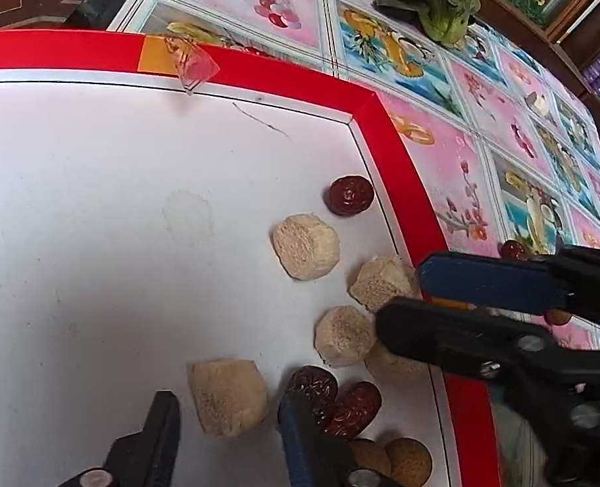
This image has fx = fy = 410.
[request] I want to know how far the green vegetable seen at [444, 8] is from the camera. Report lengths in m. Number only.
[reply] 0.38
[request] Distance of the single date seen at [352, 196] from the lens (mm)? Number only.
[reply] 193
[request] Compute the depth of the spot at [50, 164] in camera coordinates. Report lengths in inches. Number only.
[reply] 5
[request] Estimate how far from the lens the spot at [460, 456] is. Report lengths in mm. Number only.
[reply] 164
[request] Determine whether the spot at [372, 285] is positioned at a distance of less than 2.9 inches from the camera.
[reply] no
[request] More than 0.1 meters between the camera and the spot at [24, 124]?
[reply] yes
